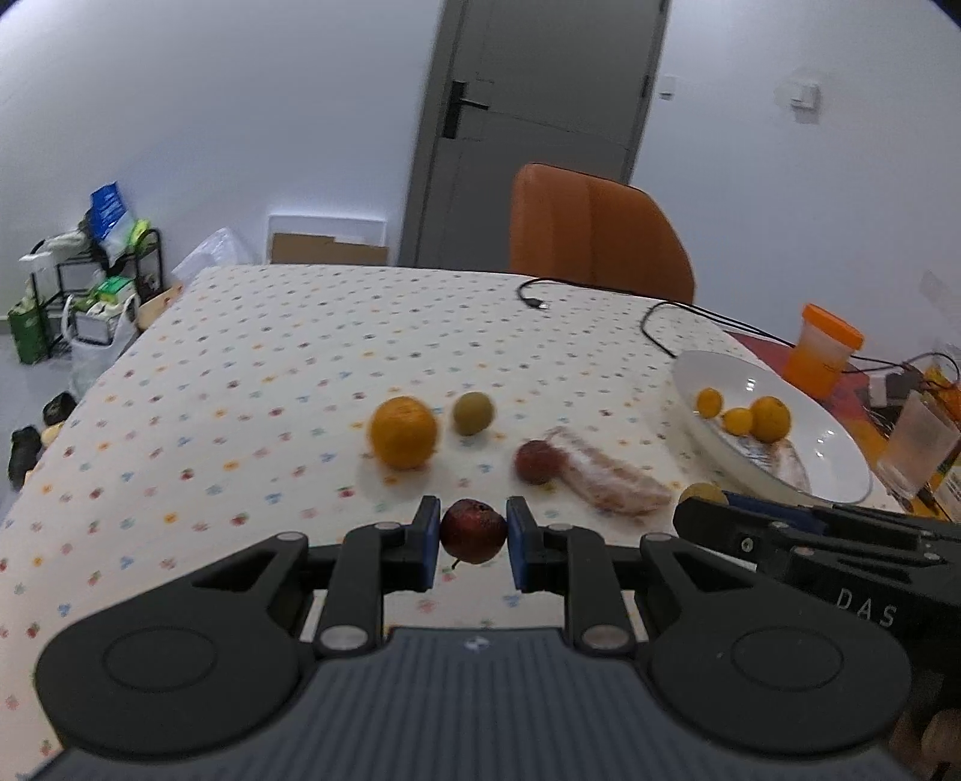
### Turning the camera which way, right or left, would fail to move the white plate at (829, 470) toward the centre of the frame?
left

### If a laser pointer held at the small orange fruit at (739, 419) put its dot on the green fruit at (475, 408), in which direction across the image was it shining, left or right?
left

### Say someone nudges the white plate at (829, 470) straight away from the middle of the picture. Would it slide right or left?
right

